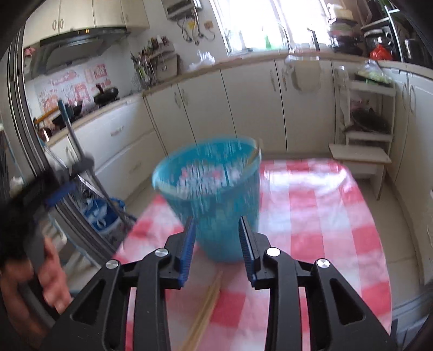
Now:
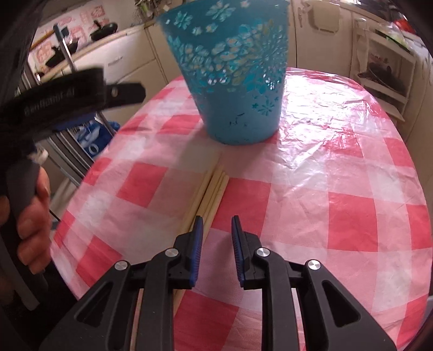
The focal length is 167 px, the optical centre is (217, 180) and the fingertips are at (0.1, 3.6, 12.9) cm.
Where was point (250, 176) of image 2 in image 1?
[233, 288]
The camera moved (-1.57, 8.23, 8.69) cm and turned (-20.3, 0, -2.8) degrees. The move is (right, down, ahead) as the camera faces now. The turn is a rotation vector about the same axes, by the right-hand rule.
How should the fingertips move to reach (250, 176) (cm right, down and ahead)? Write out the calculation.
Same point in image 1: (233, 288)
Lens distortion: too large to triangulate
Estimated depth ≈ 16.0 cm
Right of the camera = (x - centre x) * depth / focal length = (250 - 217) * 16.0 / 167 = 3.2 cm
Down from the camera = (y - centre y) * depth / focal length = (176 - 180) * 16.0 / 167 = -0.4 cm
From the fingertips = (right, down, depth) - fingertips = (3.2, -0.4, 16.0) - (0.1, 3.6, 12.9) = (3.1, -4.0, 3.1) cm
If I closed now, would that point be between the fingertips? no
